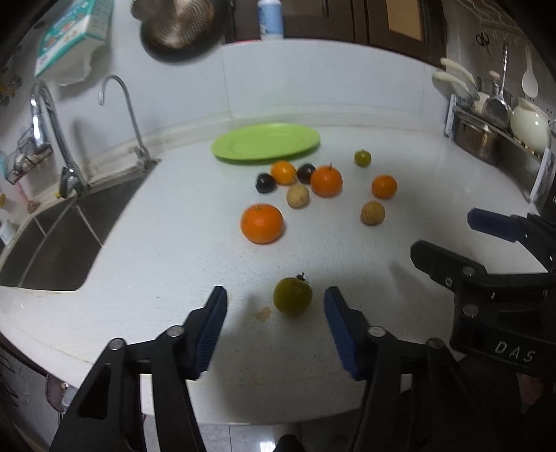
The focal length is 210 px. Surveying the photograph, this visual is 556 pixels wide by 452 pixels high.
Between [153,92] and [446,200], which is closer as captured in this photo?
[446,200]

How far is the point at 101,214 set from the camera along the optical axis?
18.44 inches

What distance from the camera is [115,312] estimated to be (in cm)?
16.1

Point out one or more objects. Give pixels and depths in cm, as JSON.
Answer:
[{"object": "small crumb", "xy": [262, 314], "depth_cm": 15.9}, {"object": "small green citrus", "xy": [362, 157], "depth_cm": 31.2}, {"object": "white counter", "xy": [174, 243], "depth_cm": 22.6}, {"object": "green plate", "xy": [265, 143], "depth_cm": 41.5}]

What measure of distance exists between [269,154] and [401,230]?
0.770 ft

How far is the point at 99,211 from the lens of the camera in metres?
0.46

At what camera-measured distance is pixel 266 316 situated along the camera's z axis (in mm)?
158

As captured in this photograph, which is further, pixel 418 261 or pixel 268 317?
pixel 268 317

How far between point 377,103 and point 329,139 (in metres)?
0.25

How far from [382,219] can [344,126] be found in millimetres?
417

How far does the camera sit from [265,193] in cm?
28.0

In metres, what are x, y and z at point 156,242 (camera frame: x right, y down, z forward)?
(-0.144, 0.009, 0.230)

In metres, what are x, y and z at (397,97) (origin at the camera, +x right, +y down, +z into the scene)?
(0.358, -0.410, 0.460)

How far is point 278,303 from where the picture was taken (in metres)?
0.15

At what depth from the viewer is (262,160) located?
36.1 cm

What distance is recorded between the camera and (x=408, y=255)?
186mm

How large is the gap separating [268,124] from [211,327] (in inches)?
19.77

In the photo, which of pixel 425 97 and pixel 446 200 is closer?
pixel 446 200
